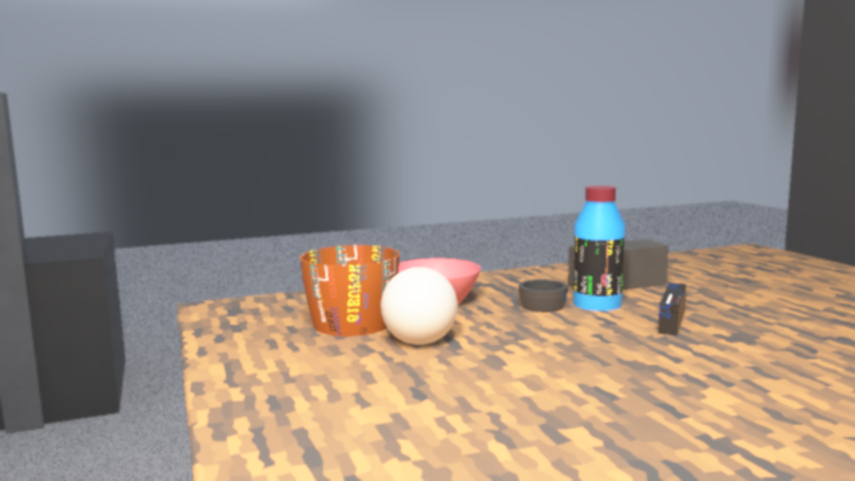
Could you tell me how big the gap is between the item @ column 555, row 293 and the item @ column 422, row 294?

roughly 10.7 cm

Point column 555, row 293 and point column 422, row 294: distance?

roughly 17.4 cm

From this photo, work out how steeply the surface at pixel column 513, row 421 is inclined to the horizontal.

roughly 0 deg

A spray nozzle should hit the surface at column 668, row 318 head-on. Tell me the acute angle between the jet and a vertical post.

roughly 90 deg

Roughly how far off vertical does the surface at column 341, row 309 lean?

roughly 10 deg

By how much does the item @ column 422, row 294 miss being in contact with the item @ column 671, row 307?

roughly 18.1 cm

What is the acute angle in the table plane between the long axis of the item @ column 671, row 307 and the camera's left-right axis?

roughly 66 deg

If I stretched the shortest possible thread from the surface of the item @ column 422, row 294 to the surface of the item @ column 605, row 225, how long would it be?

roughly 15.6 cm

